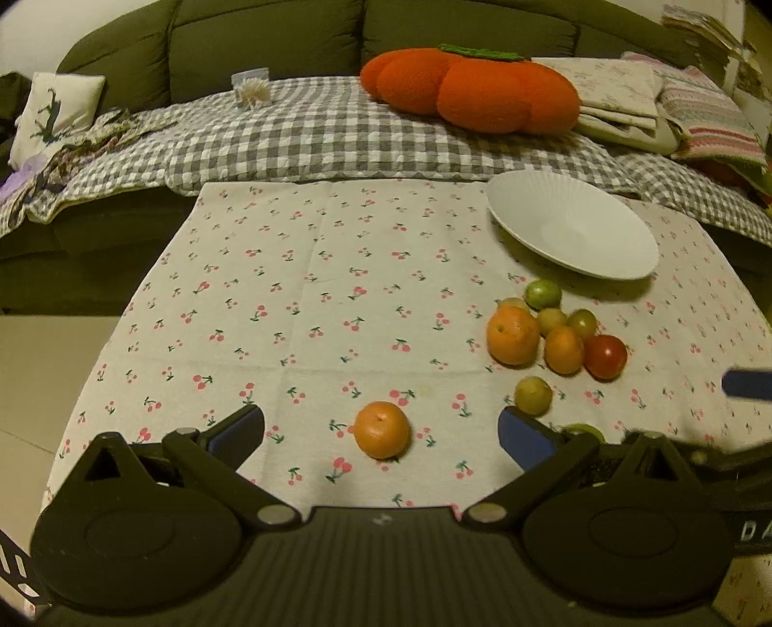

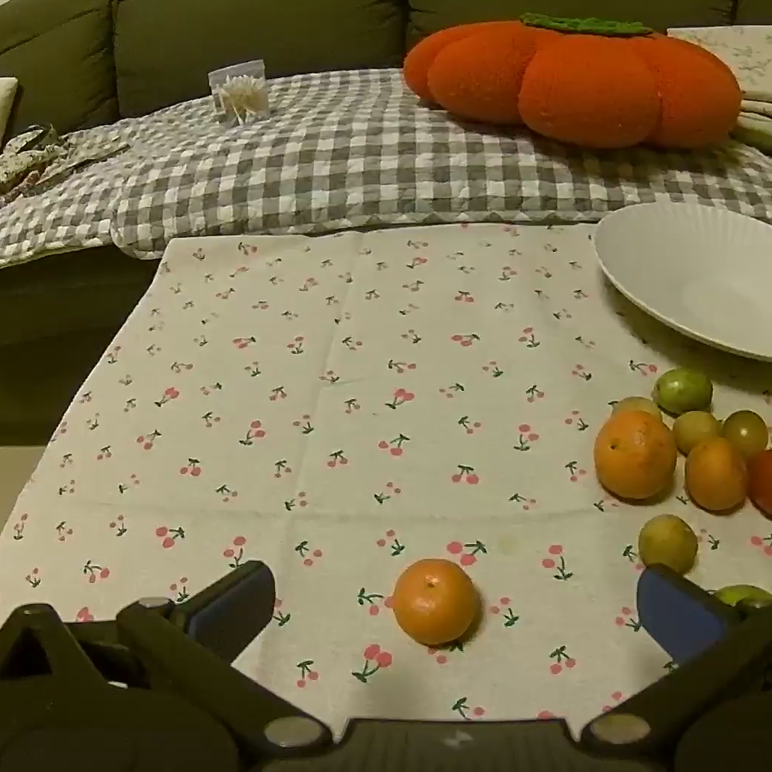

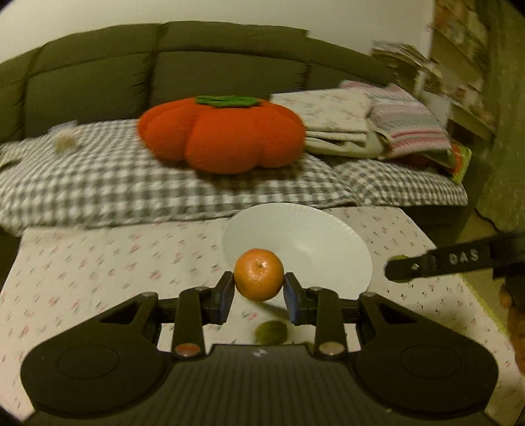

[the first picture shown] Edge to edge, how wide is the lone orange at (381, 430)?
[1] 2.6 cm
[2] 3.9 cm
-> 2
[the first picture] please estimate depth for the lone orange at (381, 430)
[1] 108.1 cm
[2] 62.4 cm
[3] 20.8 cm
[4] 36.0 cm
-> 3
